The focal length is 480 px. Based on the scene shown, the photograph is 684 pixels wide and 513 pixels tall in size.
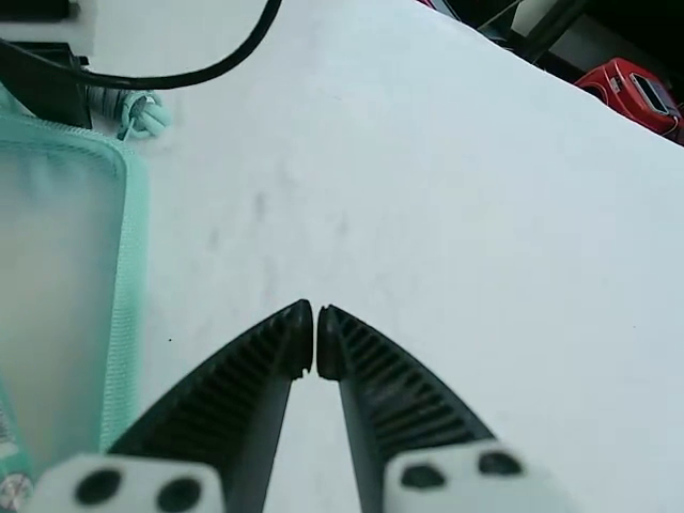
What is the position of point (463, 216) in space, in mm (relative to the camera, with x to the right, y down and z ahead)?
(71, -26, 315)

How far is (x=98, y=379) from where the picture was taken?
0.575 ft

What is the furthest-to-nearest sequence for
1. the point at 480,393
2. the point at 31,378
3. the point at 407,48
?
the point at 407,48, the point at 480,393, the point at 31,378

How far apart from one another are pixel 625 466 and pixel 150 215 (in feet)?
0.925

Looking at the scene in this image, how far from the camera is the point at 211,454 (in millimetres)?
83

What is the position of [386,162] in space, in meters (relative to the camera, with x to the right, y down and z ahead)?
(0.020, -0.060, 0.306)

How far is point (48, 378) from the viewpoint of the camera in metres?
0.168

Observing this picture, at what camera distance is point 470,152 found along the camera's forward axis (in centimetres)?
35.4

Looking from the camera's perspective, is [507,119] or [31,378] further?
[507,119]

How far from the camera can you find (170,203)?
0.224 m

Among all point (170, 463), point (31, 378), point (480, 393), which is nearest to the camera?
point (170, 463)

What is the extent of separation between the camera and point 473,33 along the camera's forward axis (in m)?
0.446

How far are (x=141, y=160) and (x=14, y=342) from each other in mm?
98

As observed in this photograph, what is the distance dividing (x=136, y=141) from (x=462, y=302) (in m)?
0.190

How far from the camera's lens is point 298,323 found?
0.126 meters

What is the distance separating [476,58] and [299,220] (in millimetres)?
271

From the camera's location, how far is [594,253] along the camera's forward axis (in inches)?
14.21

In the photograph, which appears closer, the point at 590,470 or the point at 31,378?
the point at 31,378

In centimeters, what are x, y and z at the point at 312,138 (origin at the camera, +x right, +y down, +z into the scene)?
(-2.5, -7.1, 28.8)

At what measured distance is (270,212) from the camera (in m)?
0.247

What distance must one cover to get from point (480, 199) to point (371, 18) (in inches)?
6.81

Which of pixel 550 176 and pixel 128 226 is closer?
pixel 128 226

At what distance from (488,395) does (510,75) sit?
312mm
